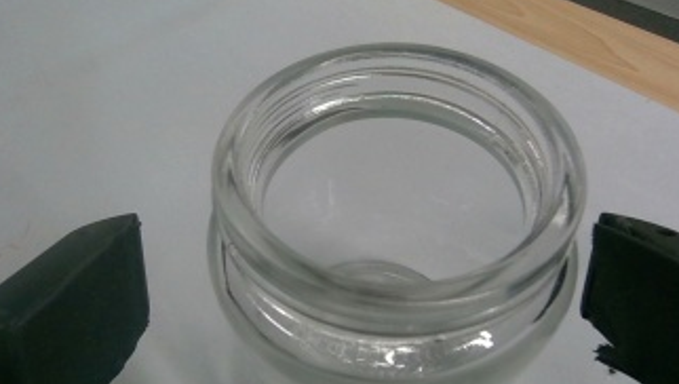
The range from the camera to the point at <108, 129> is 234 mm.
Seen from the camera, the point at <513, 39> lies at a depth of 287 mm.
The straight-line distance between the point at <604, 169> and the point at <521, 47> is 104 mm.
The front-to-back separation from the point at <604, 169> back to the point at <521, 47> is 69 mm.
The point at <93, 112> and the point at <513, 39> sit about 248 mm from each other.
Along the camera's viewing axis, the point at <256, 62> is 271 mm out.
A string stretched from the point at <108, 129> to the point at <144, 197> would measure 55 mm.
